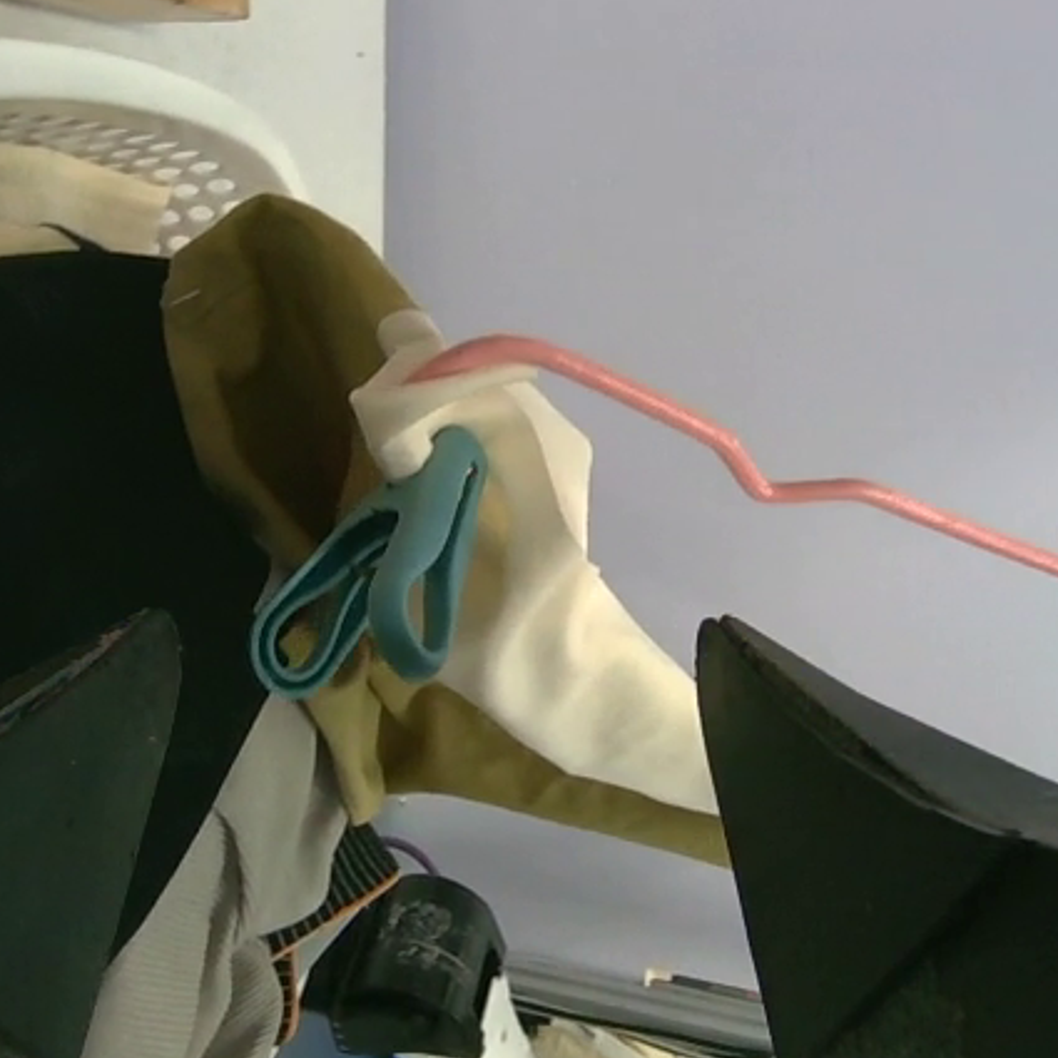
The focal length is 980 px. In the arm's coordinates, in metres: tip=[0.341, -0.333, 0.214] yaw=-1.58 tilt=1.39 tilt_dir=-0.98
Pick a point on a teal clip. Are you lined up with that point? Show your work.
Teal clip: pixel (404, 538)
Where the gripper would land if it went straight down: (404, 628)
Offset right in the picture ≈ 0.008 m
Offset up in the picture ≈ 0.012 m
Picture right, in the arm's axes = (cos(yaw), sin(yaw)) = (cos(-1.58), sin(-1.58)) = (-0.009, -1.000)
Picture up, in the arm's axes = (-sin(yaw), cos(yaw)) = (1.000, -0.009)
Move = offset right · picture right + offset up · picture up = 0.008 · (-0.009, -1.000) + 0.012 · (1.000, -0.009) = (0.012, -0.008) m
Goal = tip + move = (0.341, -0.333) + (0.012, -0.008) = (0.353, -0.341) m
Distance to move = √(0.012² + (-0.008)²) = 0.014 m
Lined up (within 0.02 m)? 0.014 < 0.02, so yes
